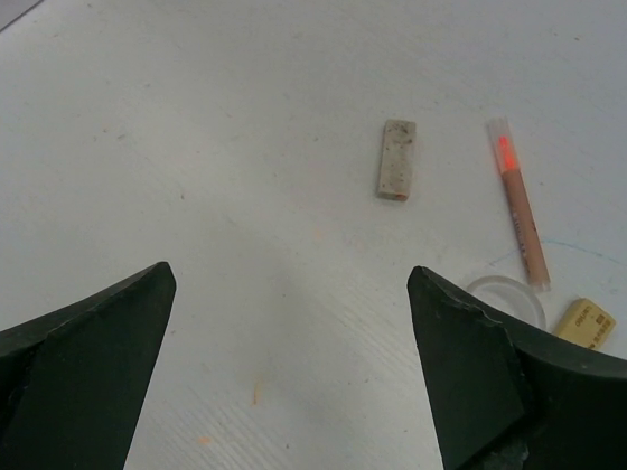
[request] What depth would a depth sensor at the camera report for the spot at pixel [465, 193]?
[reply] 0.292 m.
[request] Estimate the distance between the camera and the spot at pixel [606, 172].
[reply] 0.294 m.
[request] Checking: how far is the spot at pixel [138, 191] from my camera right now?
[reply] 0.298 m.
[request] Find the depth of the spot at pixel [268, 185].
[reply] 0.297 m.
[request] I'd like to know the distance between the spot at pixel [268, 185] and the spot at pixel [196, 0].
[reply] 0.172 m.
